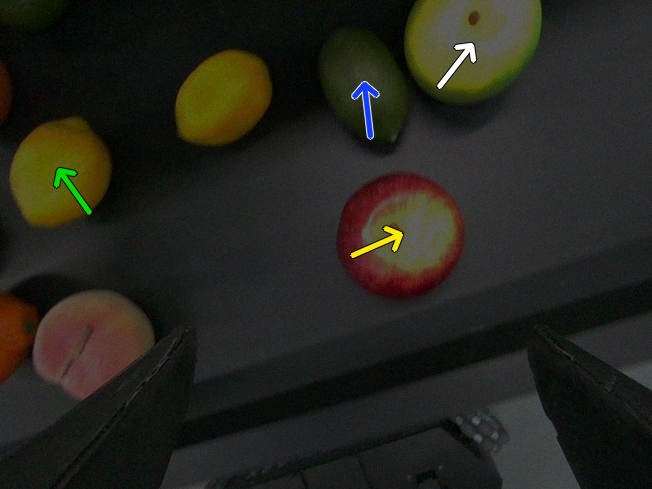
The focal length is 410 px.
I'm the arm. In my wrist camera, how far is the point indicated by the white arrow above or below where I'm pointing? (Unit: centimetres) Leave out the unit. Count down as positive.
-5.4

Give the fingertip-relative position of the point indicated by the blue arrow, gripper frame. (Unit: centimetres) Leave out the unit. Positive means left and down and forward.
(-1.7, -3.0, 21.7)

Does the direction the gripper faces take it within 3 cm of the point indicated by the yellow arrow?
no

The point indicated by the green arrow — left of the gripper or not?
yes

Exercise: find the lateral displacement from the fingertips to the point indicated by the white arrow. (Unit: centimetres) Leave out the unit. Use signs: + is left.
-8.3

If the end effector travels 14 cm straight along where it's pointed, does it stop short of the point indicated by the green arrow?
yes

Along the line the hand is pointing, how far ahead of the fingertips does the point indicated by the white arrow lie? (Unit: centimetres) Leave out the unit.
20.8

